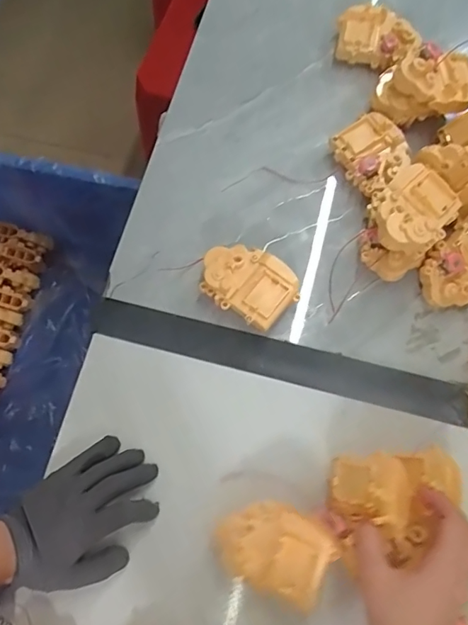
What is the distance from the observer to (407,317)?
1.677 ft

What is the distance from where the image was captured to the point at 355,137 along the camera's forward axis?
55.0cm

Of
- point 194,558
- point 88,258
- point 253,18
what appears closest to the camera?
point 194,558

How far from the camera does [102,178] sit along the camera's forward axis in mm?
645

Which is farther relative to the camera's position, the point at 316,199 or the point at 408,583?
the point at 316,199

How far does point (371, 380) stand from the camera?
490mm

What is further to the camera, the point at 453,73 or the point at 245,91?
the point at 245,91

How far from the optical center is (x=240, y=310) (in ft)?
1.613

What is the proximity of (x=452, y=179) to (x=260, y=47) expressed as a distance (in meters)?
0.301

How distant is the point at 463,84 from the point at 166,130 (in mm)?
341

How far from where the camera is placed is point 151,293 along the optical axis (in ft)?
1.737

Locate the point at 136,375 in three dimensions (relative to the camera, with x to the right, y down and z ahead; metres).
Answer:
(-0.101, 0.065, 0.496)

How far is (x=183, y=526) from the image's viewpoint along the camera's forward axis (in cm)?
45.8

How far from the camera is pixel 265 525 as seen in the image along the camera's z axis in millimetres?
412

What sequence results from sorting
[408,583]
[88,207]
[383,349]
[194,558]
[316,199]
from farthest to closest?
[88,207] > [316,199] > [383,349] > [194,558] > [408,583]

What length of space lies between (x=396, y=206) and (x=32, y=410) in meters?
0.624

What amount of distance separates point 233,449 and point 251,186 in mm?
297

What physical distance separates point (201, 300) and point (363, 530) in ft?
0.891

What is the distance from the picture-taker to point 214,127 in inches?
23.29

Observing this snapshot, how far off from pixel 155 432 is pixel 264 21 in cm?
53.2

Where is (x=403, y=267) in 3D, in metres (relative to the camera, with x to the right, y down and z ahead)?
(0.174, -0.046, 0.494)

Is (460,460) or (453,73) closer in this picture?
(460,460)

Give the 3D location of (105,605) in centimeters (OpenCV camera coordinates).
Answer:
(-11.7, 26.7, 43.3)
